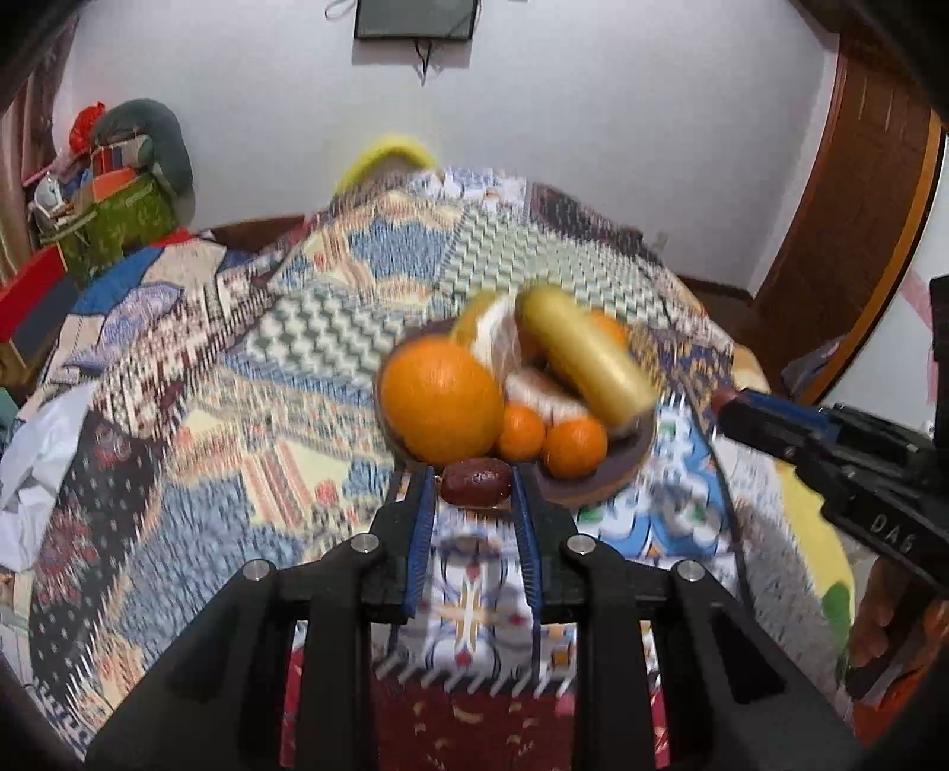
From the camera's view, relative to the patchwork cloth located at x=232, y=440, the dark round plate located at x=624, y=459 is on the right.
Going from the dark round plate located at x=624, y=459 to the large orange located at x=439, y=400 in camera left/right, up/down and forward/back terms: 107 mm to the left, 39 mm up and 43 mm back.
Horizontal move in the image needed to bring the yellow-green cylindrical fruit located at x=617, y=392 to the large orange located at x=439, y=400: left.
